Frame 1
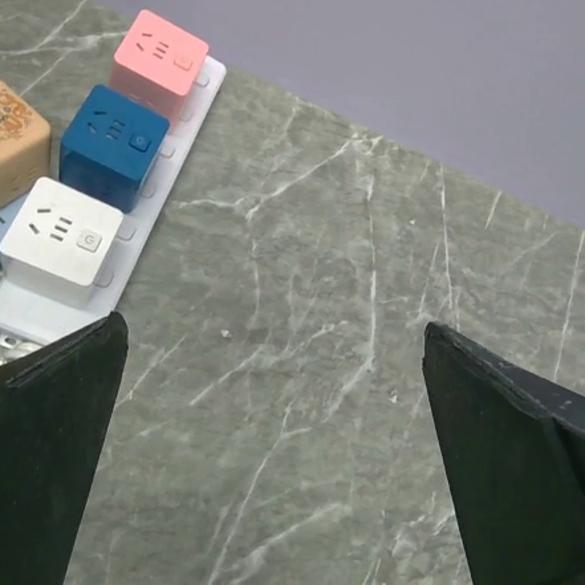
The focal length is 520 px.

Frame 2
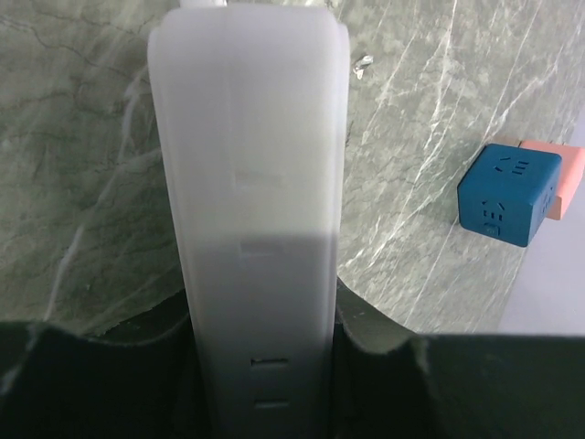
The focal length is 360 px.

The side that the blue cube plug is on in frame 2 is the right.
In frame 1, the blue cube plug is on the left.
